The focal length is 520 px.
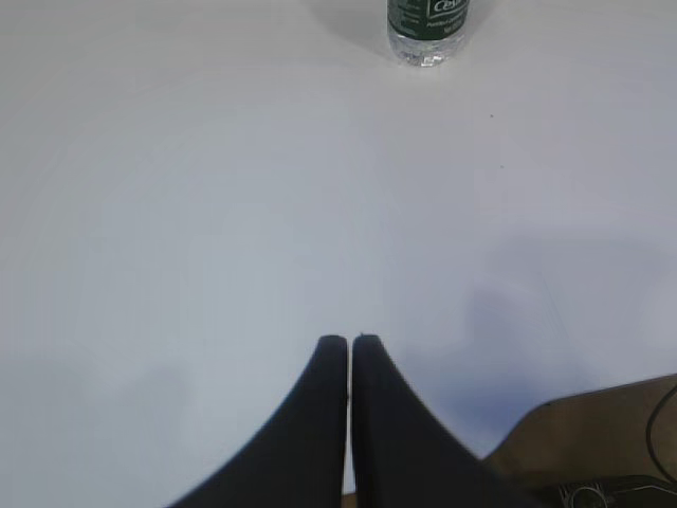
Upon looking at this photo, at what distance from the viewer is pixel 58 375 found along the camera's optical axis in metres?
0.321

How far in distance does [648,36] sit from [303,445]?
446mm

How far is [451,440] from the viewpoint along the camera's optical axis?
78 mm

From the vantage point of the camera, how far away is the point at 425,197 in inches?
14.02

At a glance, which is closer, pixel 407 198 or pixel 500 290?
pixel 500 290

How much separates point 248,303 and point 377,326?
8.4cm

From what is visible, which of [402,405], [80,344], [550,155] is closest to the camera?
[402,405]

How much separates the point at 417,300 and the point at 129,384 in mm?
182

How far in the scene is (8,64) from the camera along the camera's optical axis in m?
0.435

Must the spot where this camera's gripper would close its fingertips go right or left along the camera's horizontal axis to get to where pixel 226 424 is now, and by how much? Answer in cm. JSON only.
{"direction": "left", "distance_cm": 6.7}

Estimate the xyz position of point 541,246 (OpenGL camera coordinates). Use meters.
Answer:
(0.129, -0.006, -0.335)

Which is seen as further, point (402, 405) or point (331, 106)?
point (331, 106)

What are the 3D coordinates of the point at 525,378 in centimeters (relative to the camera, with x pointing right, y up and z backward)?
(10.7, -8.2, -30.1)

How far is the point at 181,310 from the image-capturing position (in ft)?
1.094

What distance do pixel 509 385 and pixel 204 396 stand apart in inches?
7.00

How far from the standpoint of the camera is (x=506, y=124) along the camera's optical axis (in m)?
0.378

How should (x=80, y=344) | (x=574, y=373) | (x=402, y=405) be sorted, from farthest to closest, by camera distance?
(x=80, y=344) → (x=574, y=373) → (x=402, y=405)

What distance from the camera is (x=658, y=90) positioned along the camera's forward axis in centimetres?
37.9

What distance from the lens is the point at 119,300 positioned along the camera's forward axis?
0.340 meters

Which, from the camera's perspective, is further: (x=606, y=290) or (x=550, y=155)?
(x=550, y=155)

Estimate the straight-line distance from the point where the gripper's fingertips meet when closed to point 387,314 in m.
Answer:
0.205

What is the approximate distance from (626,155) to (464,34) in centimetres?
15.4

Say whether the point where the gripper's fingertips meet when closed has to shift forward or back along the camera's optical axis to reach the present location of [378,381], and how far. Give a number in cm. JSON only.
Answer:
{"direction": "back", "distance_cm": 2.6}

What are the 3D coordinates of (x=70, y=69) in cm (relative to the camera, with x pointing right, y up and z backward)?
(-22.0, 13.6, -42.8)

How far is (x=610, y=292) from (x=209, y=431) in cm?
25.3

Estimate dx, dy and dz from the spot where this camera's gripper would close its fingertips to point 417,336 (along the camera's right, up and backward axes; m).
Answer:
(0.045, -0.029, -0.196)

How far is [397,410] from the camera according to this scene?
0.281 ft
